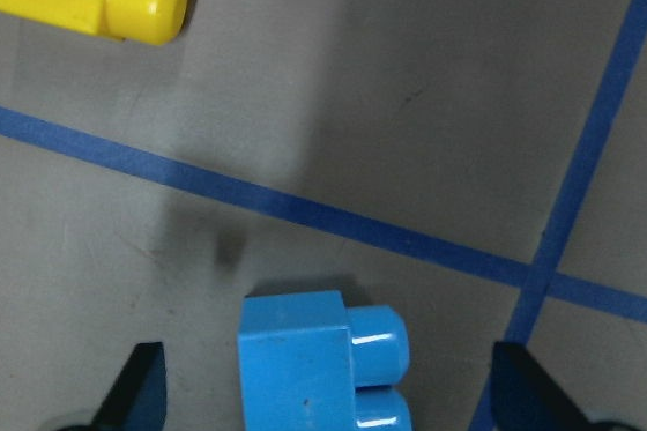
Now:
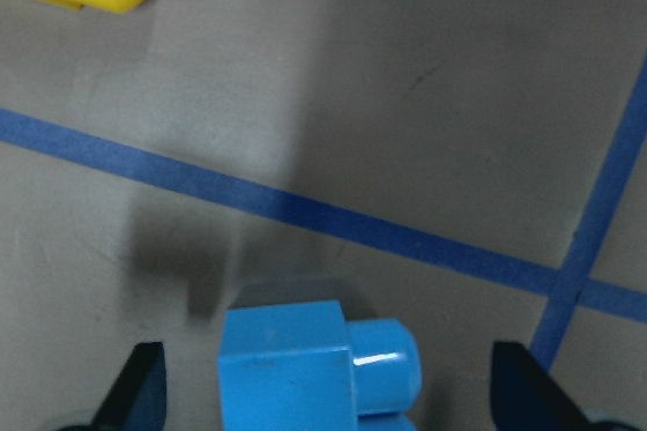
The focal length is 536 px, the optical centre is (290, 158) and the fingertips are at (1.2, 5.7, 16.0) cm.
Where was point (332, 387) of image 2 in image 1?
[333, 361]
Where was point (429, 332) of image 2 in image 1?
[417, 318]
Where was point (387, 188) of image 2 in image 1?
[381, 193]
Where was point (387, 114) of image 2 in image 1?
[381, 130]
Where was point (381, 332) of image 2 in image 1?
[376, 316]
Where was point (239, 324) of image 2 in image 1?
[255, 309]
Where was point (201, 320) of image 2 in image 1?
[222, 307]
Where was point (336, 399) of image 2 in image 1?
[337, 371]
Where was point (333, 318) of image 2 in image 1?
[335, 304]
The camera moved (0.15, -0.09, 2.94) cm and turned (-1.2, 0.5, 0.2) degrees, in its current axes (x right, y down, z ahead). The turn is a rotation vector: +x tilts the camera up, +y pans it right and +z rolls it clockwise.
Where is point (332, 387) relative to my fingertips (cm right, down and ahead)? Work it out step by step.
Same point in image 1: (333, 361)
Lens distortion: small
Without the rotation = (333, 361) rotated by (1.2, -0.5, -0.2) degrees = (329, 348)
Shift in y = 348 - 387 = -39 px
Pixels from centre = 348 - 158 = 190 px
Depth = (focal length × move down - pixels from centre × move ahead) / shift = (536 × (-0.09) - 190 × 2.94) / (-39) = (-48.24 - 558.6) / (-39) = -606.84 / (-39) = 15.6 cm
Right of the camera = (x - centre x) × depth / focal length = (332 - 290) × 15.6 / 536 = 1.2 cm
Down from the camera = (y - centre y) × depth / focal length = (387 - 158) × 15.6 / 536 = 6.7 cm
Offset = (right, down, depth) - fingertips = (1.2, 6.7, 15.6) - (1.2, 5.7, 16.0) = (0.0, 1.0, -0.4) cm
Would closing now pinch that exact spot? yes
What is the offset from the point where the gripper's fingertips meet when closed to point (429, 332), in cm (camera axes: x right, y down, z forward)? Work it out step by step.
Same point in image 1: (417, 318)
Lens distortion: small
Without the rotation = (417, 318) rotated by (1.2, -0.5, -0.2) degrees = (412, 305)
Shift in y = 305 - 332 = -27 px
Pixels from centre = 305 - 158 = 147 px
Depth = (focal length × move down - pixels from centre × move ahead) / shift = (536 × (-0.09) - 147 × 2.94) / (-27) = (-48.24 - 432.18) / (-27) = -480.42 / (-27) = 17.8 cm
Right of the camera = (x - centre x) × depth / focal length = (429 - 290) × 17.8 / 536 = 4.6 cm
Down from the camera = (y - centre y) × depth / focal length = (332 - 158) × 17.8 / 536 = 5.8 cm
Offset = (right, down, depth) - fingertips = (4.6, 5.8, 17.8) - (1.2, 5.7, 16.0) = (3.4, 0.1, 1.8) cm
Would closing now pinch that exact spot? no
